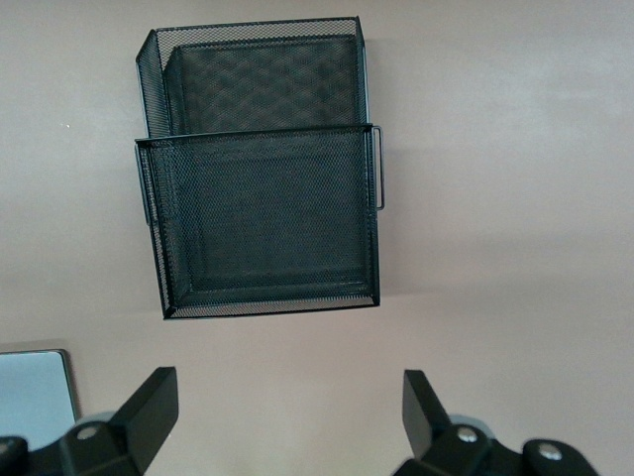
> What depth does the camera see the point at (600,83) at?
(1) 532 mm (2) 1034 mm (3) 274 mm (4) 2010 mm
(1) 532 mm
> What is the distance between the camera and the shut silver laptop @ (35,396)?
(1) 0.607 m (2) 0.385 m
(1) 0.607 m
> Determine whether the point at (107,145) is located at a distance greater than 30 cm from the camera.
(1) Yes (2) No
(1) Yes
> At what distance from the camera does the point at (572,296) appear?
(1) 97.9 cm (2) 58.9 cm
(2) 58.9 cm
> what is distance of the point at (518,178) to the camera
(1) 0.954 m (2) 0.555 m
(2) 0.555 m
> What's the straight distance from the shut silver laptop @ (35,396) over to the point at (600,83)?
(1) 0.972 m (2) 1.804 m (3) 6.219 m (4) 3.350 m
(1) 0.972 m
